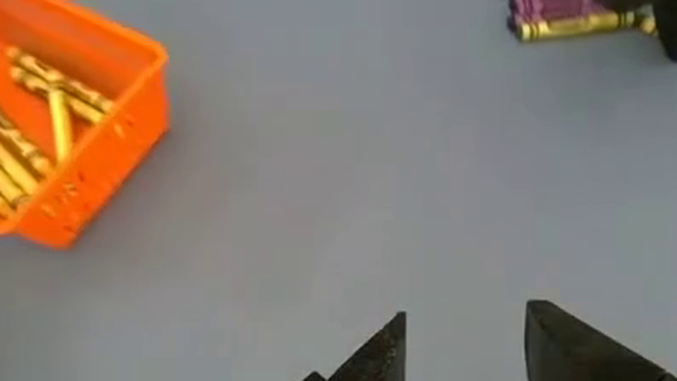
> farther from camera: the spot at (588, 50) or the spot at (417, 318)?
the spot at (588, 50)
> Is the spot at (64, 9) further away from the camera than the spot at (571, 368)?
yes
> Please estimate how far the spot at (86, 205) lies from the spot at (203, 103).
3.5 inches
